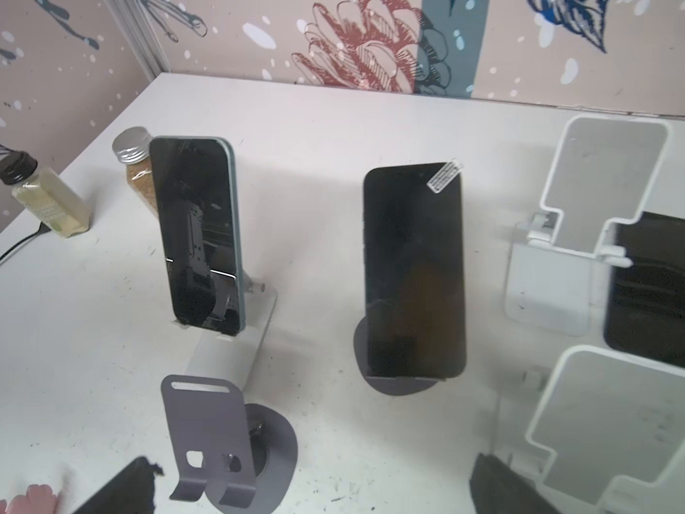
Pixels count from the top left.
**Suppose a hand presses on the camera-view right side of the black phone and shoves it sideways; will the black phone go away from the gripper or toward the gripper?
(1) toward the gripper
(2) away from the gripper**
1

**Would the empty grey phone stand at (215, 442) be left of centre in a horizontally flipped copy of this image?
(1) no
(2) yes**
1

